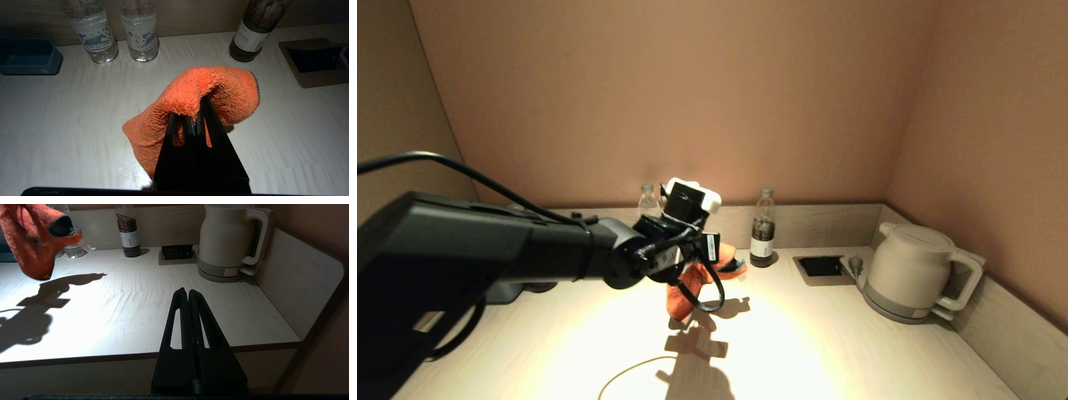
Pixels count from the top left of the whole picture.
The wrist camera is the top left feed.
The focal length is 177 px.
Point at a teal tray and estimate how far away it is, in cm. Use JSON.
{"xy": [27, 55], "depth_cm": 38.0}
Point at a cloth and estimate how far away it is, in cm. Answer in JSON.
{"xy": [218, 90], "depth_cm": 13.5}
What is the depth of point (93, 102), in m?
0.352
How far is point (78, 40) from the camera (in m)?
0.400
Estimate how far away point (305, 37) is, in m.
0.448
